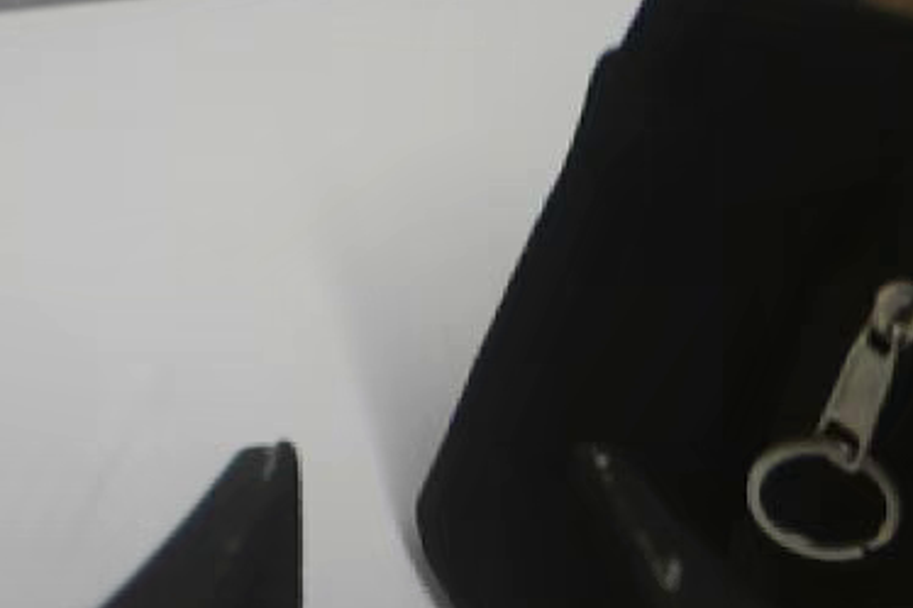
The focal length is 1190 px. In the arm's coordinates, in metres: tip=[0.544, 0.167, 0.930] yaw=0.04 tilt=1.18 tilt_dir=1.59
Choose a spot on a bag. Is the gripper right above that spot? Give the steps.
Bag: pixel (706, 577)
Where the gripper would land: below the picture
Error right in the picture ≈ 0.020 m
Error up in the picture ≈ -0.016 m, after correcting for the viewing angle (in raw pixels, the point is above the landing spot)
Picture right, in the arm's axes = (cos(yaw), sin(yaw)) = (cos(0.04), sin(0.04)) = (0.999, 0.040)
Picture up, in the arm's axes = (-sin(yaw), cos(yaw)) = (-0.040, 0.999)
Move = error right × picture right + error up × picture up = 0.020 × (0.999, 0.040) + (-0.016) × (-0.040, 0.999) = (0.021, -0.015) m
Goal = tip + move = (0.544, 0.167) + (0.021, -0.015) = (0.565, 0.152) m
Distance to move = √(0.021² + (-0.015)²) = 0.026 m
Lined up (within 0.02 m)? 0.026 ≥ 0.02, so no
